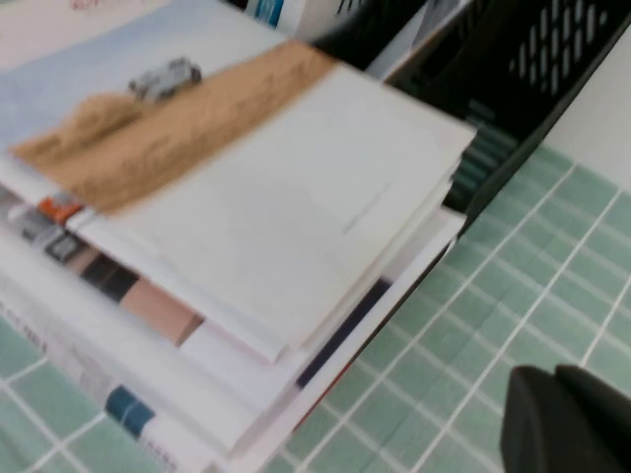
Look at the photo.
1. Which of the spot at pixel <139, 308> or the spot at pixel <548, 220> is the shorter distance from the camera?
That's the spot at pixel <139, 308>.
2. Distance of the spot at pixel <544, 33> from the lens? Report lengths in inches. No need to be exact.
Looks like 21 inches.
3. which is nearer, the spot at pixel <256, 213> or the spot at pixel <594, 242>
The spot at pixel <256, 213> sits closer.
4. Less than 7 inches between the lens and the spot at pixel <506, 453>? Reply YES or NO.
YES.
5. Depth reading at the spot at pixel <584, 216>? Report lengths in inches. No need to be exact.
Its depth is about 21 inches.
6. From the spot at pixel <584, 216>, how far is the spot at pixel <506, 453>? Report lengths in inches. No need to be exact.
That's roughly 18 inches.
